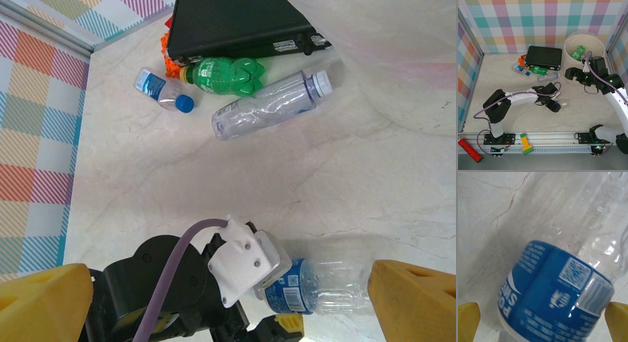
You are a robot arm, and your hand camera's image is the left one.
the flat black case at x=234, y=25 ahead of fingertips along the approach axis ... 41.5cm
distance from fingertips to the bin at x=399, y=64 ... 15.3cm
tool tip to the blue label at x=287, y=289 ... 25.9cm
